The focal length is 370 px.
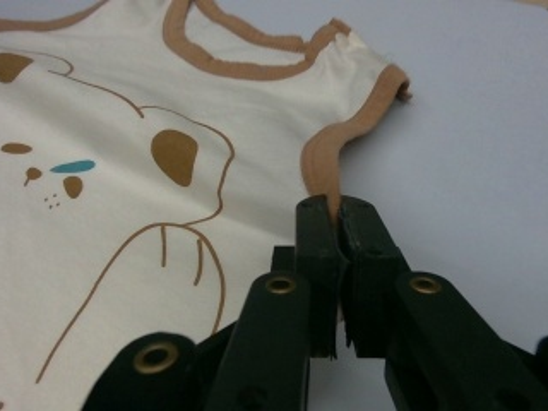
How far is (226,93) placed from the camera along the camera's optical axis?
203 mm

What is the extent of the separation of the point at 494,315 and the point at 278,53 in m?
0.18

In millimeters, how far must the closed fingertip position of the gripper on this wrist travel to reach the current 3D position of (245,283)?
39

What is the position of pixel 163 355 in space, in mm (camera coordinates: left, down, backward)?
(18, 24, -62)

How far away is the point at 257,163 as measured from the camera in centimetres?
17.0

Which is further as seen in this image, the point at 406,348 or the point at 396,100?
the point at 396,100

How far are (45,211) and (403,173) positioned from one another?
0.16 m

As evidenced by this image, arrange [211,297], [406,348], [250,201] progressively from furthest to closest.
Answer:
[250,201], [211,297], [406,348]

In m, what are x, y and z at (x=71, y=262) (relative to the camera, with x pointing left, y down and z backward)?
(0.080, 0.023, -0.153)

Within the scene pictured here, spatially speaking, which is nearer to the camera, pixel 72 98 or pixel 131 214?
pixel 131 214

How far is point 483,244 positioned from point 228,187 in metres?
0.11

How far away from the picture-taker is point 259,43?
0.749 feet

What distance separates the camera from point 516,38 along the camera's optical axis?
0.21 metres

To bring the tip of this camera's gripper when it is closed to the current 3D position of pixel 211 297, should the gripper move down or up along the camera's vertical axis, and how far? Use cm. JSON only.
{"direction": "down", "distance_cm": 2.5}

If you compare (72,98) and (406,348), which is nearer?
(406,348)

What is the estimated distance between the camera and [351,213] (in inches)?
3.78

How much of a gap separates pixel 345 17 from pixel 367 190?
0.448 ft

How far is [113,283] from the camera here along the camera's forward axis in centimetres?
14.0

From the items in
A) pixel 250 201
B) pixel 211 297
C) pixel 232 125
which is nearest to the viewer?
pixel 211 297

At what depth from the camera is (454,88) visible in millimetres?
189

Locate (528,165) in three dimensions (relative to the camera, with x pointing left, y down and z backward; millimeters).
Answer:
(-114, -18, -158)

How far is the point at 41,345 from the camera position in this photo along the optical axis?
4.81 inches

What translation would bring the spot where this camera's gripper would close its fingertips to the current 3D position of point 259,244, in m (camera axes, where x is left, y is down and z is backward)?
(0.022, 0.008, -0.031)

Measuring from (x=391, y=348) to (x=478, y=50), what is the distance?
200mm

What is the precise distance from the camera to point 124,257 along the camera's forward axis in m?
0.15

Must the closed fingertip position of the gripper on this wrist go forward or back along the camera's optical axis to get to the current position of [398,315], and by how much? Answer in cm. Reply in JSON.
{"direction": "back", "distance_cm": 4.3}
